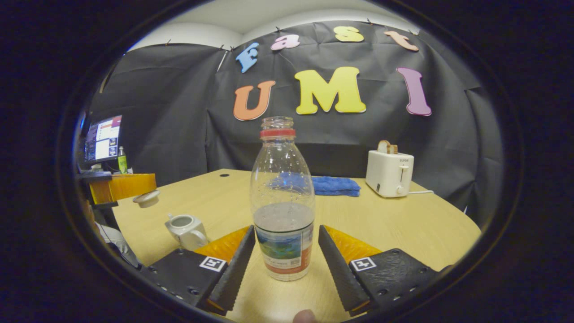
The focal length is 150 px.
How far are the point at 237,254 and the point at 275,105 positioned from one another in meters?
0.867

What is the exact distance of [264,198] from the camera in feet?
0.381

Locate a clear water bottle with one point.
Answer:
[282,211]

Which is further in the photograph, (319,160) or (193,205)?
(319,160)

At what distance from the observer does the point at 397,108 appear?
1.565 feet

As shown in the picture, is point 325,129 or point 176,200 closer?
point 176,200

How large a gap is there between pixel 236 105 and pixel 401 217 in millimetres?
1176

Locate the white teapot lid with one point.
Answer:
(146, 198)

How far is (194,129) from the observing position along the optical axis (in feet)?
3.235

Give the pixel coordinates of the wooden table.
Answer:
(403, 224)

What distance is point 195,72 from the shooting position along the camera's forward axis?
2.848ft

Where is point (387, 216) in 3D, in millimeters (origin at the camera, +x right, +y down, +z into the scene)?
(270, 161, 298)

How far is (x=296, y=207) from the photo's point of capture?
115 mm

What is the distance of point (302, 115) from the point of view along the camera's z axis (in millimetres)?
730

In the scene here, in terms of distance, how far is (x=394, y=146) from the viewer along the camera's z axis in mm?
431

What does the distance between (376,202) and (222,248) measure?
1.533 feet

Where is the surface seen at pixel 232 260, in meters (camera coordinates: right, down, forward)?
(-0.040, 0.078, 0.076)

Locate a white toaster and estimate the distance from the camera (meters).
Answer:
(389,172), 0.387 meters

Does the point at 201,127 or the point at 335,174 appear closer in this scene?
the point at 335,174

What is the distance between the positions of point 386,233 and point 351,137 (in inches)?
20.44

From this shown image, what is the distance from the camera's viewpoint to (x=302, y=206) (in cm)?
11.8
